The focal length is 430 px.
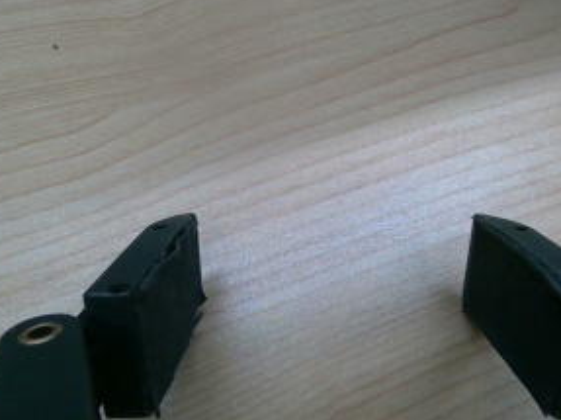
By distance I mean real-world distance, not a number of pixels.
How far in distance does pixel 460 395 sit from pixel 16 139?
146 millimetres

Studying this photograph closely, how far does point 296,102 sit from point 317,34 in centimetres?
3.5

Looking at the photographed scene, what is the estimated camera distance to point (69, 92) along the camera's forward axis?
14.6 cm

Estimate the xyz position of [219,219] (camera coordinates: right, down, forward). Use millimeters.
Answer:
(-17, 3, 119)

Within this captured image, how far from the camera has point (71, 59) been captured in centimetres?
15.5

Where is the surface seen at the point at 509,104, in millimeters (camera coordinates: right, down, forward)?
(76, -35, 138)

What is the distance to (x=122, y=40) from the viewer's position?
6.28 inches

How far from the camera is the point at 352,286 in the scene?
0.355 feet

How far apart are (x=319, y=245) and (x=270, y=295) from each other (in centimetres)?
1.9

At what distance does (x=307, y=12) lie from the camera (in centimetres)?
16.5

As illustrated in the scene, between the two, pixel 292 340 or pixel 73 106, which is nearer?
pixel 292 340

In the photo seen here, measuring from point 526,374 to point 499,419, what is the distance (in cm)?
2.6

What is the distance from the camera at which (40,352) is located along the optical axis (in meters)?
0.058

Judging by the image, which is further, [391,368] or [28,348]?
[391,368]

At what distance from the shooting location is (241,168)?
0.420ft

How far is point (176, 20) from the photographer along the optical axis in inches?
6.48

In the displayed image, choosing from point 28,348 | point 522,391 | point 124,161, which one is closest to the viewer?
point 28,348

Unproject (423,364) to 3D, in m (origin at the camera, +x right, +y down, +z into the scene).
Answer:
(0.034, 0.036, 0.098)

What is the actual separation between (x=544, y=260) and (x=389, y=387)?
0.045 meters

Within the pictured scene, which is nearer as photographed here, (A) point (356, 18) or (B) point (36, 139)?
(B) point (36, 139)

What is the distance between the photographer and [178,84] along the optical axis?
147 mm

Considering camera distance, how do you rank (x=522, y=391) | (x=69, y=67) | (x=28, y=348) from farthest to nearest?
(x=69, y=67) > (x=522, y=391) > (x=28, y=348)

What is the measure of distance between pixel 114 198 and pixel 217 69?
5.9cm
